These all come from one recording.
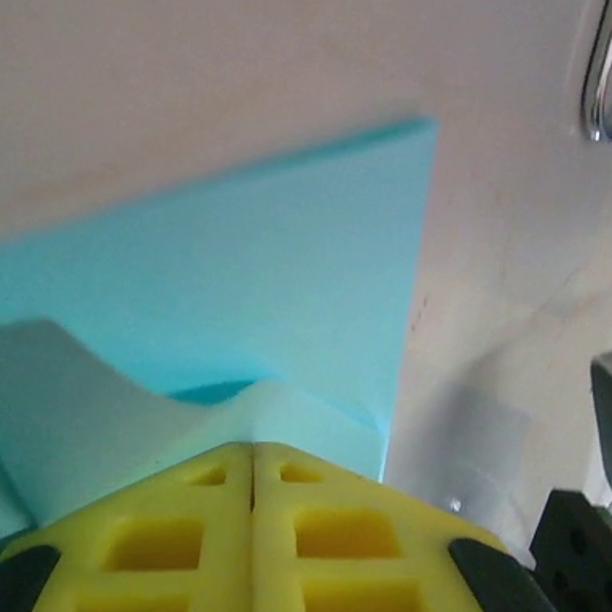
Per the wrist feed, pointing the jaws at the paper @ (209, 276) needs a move up.
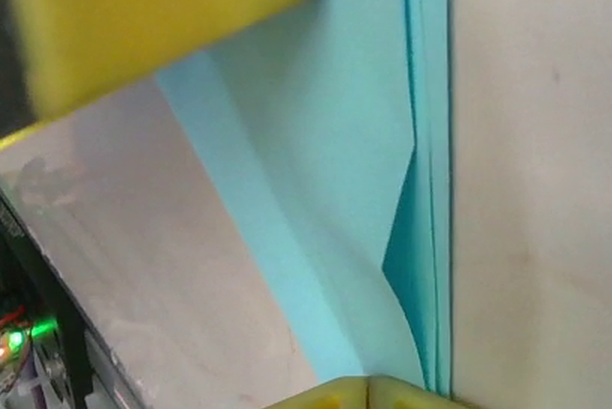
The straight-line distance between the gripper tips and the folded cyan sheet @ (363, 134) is 4cm.
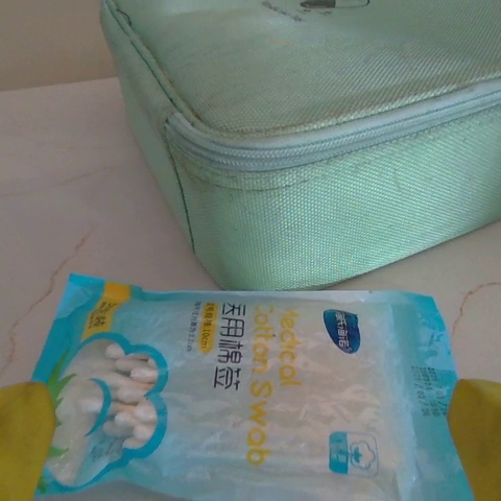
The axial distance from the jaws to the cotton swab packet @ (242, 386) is 5cm.
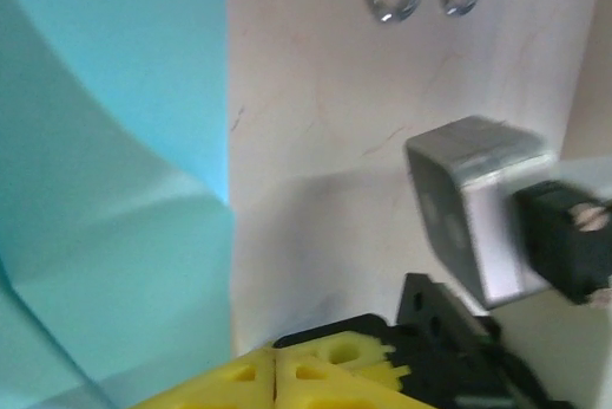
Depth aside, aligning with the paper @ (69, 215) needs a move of 4cm left and 3cm up.
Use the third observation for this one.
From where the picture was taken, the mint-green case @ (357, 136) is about 15cm away.
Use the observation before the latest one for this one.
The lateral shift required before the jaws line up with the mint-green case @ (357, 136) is 4cm right.
